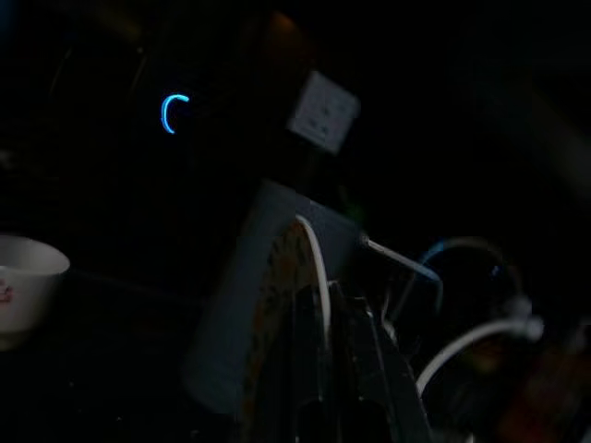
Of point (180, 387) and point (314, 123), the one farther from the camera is point (314, 123).
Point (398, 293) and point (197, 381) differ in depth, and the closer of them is point (197, 381).
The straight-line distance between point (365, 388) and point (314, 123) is 48.9 cm.
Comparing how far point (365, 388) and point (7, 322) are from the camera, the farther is point (7, 322).
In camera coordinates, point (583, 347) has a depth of 66.4 cm.
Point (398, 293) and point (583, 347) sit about 38.4 cm from each other.
